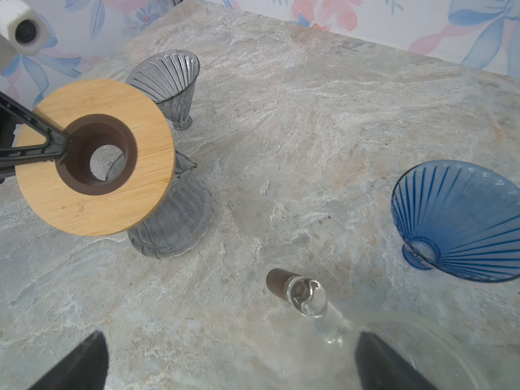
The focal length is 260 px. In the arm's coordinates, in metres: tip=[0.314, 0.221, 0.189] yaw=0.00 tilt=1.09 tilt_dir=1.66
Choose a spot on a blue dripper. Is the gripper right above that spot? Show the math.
Blue dripper: at (467, 222)
Where the gripper would land: (263, 374)
Gap right in the image ≈ 0.182 m
Gap up in the image ≈ 0.094 m
Image right, in the arm's axes = (cos(yaw), sin(yaw)) = (cos(0.00), sin(0.00)) = (1.000, 0.000)
Image up, in the arm's axes = (-sin(yaw), cos(yaw)) = (0.000, 1.000)
Move = gap right · image right + gap up · image up = 0.182 · (1.000, 0.000) + 0.094 · (0.000, 1.000) = (0.182, 0.094) m
New position = tip + move = (0.314, 0.221) + (0.182, 0.094) = (0.496, 0.315) m
Length of the move = √(0.182² + 0.094²) = 0.205 m
Lined up (within 0.02 m)? 0.205 ≥ 0.02, so no
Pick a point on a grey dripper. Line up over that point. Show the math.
Grey dripper: at (167, 79)
Where the gripper would land: (263, 374)
Gap right in the image ≈ -0.115 m
Gap up in the image ≈ 0.361 m
Image right, in the arm's axes = (cos(yaw), sin(yaw)) = (cos(0.00), sin(0.00)) = (1.000, 0.000)
Image up, in the arm's axes = (-sin(yaw), cos(yaw)) = (0.000, 1.000)
Move = gap right · image right + gap up · image up = -0.115 · (1.000, 0.000) + 0.361 · (0.000, 1.000) = (-0.115, 0.361) m
New position = tip + move = (0.314, 0.221) + (-0.115, 0.361) = (0.199, 0.582) m
Length of the move = √((-0.115)² + 0.361²) = 0.379 m
Lined up before moving (within 0.02 m)? 0.379 ≥ 0.02, so no
